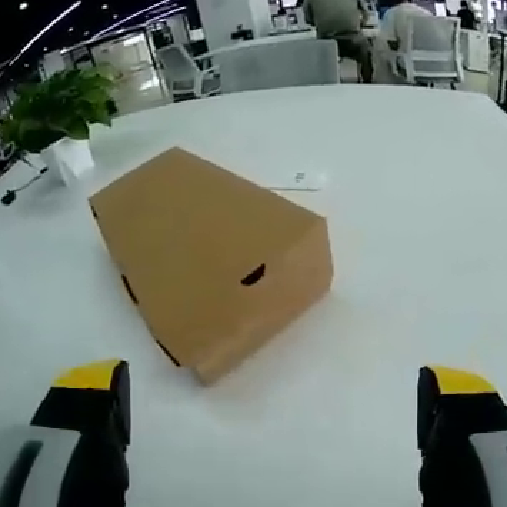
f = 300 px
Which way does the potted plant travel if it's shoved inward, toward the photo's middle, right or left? right
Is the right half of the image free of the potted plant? yes
